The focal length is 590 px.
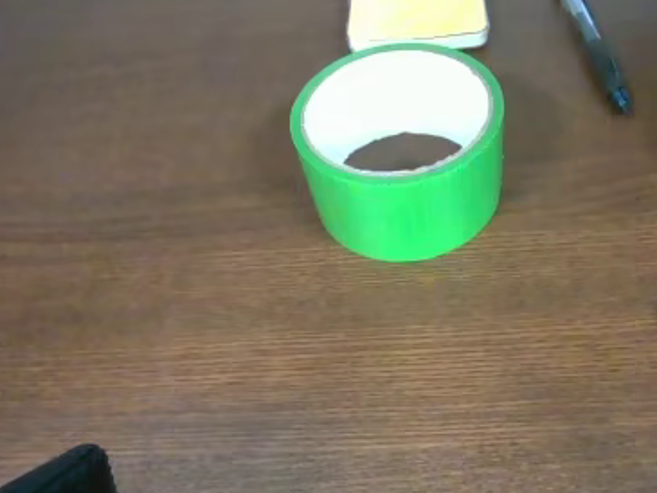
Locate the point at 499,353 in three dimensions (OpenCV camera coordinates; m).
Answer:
(0.067, 0.042, 0.221)

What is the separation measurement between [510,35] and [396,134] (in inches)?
4.12

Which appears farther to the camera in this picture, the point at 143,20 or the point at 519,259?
the point at 143,20

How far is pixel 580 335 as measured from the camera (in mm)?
217

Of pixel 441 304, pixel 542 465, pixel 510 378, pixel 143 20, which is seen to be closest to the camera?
pixel 542 465

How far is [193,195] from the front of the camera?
31.0cm

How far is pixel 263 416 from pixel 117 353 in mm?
75

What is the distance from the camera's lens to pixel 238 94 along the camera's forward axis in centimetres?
35.4

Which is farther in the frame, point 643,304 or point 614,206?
point 614,206

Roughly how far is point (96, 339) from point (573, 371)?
0.20 meters

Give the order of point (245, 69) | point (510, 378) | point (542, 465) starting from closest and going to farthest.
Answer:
point (542, 465) → point (510, 378) → point (245, 69)

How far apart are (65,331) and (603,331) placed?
9.06 inches

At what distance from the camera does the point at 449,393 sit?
0.22 m

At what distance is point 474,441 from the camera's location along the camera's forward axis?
203mm

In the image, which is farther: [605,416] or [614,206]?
[614,206]

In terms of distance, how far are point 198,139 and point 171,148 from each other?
0.050 feet

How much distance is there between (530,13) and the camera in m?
0.35

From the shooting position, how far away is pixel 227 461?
0.22 meters

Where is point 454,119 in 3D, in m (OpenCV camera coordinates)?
(0.062, -0.062, 0.281)

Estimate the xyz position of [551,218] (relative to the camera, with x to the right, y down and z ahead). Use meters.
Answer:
(0.101, -0.013, 0.253)

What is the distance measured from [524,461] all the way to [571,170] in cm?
14.2

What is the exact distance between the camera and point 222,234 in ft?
0.95

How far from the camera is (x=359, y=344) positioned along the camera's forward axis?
0.778 feet
